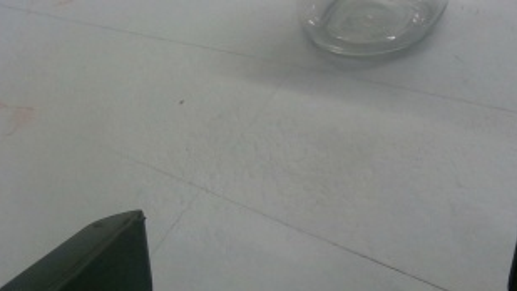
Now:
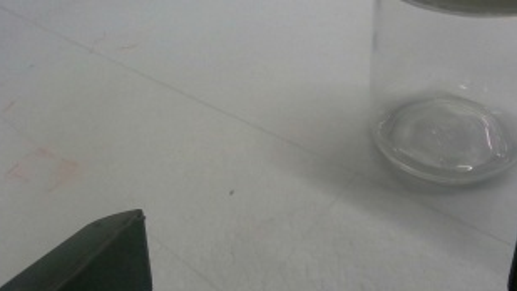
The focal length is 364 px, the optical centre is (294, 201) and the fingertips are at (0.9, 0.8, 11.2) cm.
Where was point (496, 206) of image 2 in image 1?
[420, 67]
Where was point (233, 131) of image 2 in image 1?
[177, 53]
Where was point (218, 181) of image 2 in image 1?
[168, 96]
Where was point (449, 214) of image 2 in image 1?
[381, 82]
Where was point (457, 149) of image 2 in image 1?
[382, 25]
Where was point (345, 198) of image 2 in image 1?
[285, 86]
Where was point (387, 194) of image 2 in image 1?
[323, 76]
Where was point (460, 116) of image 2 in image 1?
[385, 4]
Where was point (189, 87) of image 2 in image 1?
[131, 25]
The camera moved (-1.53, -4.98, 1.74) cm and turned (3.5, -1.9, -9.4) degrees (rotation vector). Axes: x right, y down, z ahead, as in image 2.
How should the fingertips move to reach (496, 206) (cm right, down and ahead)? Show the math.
Match in image 1: (420, 67)
Lens distortion: small
Without the rotation = (420, 67) rotated by (-3.5, 1.9, 9.4) degrees = (450, 113)
Shift in y = 113 - 206 = -93 px
Pixels from centre = 113 - 201 = -88 px
Depth = (focal length · move down - pixels from centre · move ahead) / shift = (364 · (-4.98) - (-88) · 1.74) / (-93) = (-1812.72 - (-153.12)) / (-93) = -1659.6 / (-93) = 17.8 cm
Right of the camera = (x - centre x) · depth / focal length = (496 - 294) · 17.8 / 364 = 9.9 cm
Down from the camera = (y - centre y) · depth / focal length = (206 - 201) · 17.8 / 364 = 0.2 cm
From the fingertips = (right, down, depth) - fingertips = (9.9, 0.2, 17.8) - (0.9, 0.8, 11.2) = (9.0, -0.6, 6.6) cm
Would the fingertips close on that exact spot? no
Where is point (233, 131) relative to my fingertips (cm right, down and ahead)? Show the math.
Match in image 1: (177, 53)
Lens distortion: small
Without the rotation = (177, 53) rotated by (-3.5, 1.9, 9.4) degrees = (216, 64)
Shift in y = 64 - 131 = -67 px
Pixels from centre = 64 - 201 = -137 px
Depth = (focal length · move down - pixels from centre · move ahead) / shift = (364 · (-4.98) - (-137) · 1.74) / (-67) = (-1812.72 - (-238.38)) / (-67) = -1574.34 / (-67) = 23.5 cm
Right of the camera = (x - centre x) · depth / focal length = (233 - 294) · 23.5 / 364 = -3.9 cm
Down from the camera = (y - centre y) · depth / focal length = (131 - 201) · 23.5 / 364 = -4.5 cm
From the fingertips = (right, down, depth) - fingertips = (-3.9, -4.5, 23.5) - (0.9, 0.8, 11.2) = (-4.8, -5.3, 12.3) cm
Would the fingertips close on that exact spot? no
